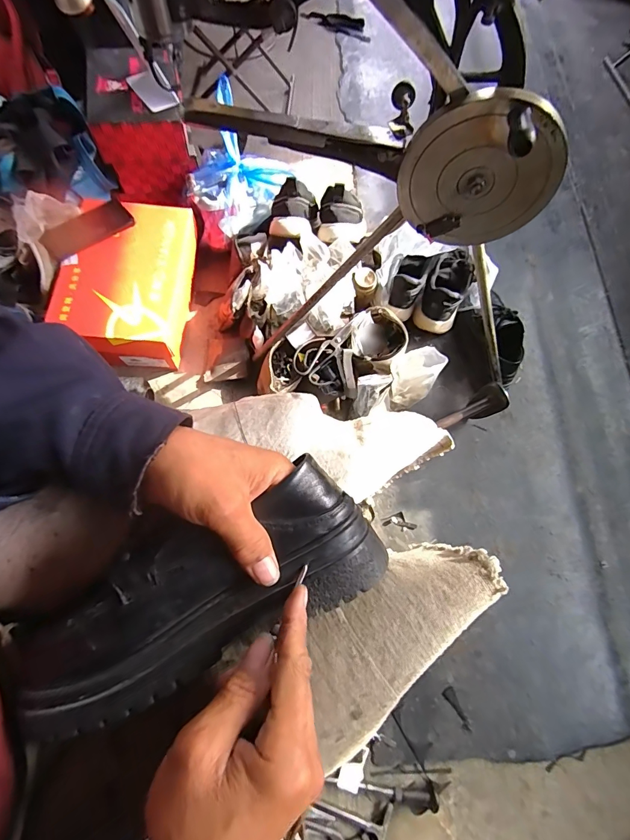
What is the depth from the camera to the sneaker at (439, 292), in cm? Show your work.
Opposite edges: (463, 249), (424, 332)
Real span parallel to the image plane ≈ 18.8 cm
Span in the image = √((463 - 424)² + (332 - 249)²) = 92 px
Focal length ≈ 390 px
Distance = focal length × real span / span in the image = 390 × 18.8 / 92 = 79.7 cm
